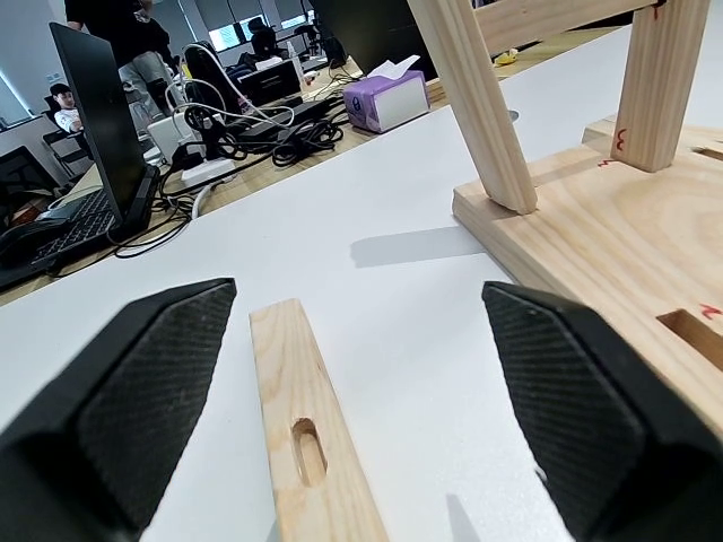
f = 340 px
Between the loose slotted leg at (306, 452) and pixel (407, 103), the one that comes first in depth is the loose slotted leg at (306, 452).
